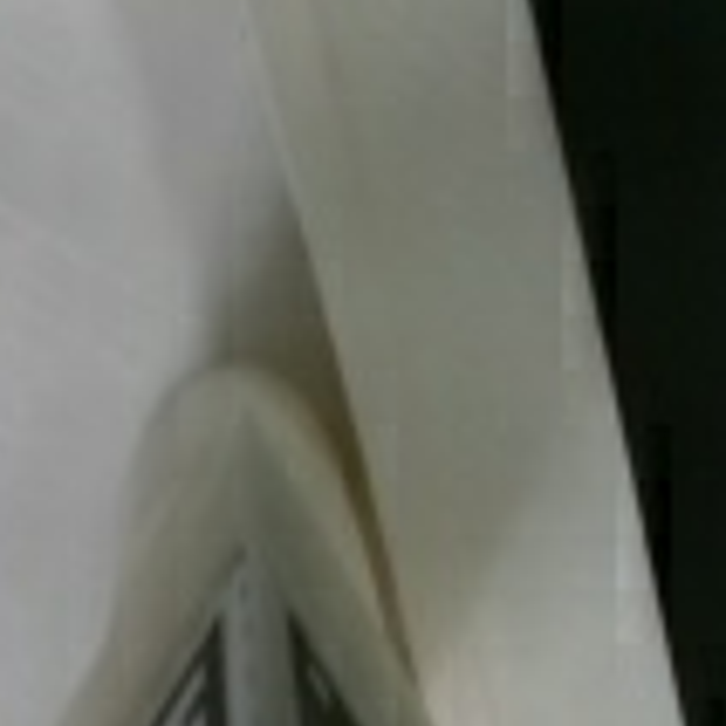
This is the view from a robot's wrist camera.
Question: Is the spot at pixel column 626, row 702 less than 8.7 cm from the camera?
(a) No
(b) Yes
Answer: (a) No

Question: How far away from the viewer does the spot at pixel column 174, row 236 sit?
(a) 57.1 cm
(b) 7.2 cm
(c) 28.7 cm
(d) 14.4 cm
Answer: (d) 14.4 cm

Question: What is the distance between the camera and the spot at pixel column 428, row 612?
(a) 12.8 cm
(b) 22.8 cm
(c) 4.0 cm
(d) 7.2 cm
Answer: (a) 12.8 cm

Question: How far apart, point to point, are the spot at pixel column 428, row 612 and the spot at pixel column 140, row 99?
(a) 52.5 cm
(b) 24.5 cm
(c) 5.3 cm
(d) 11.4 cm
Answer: (c) 5.3 cm

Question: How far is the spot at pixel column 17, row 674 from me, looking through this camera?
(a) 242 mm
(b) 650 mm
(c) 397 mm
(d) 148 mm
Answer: (d) 148 mm

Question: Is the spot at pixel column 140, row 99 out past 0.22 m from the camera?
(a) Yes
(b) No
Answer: (b) No

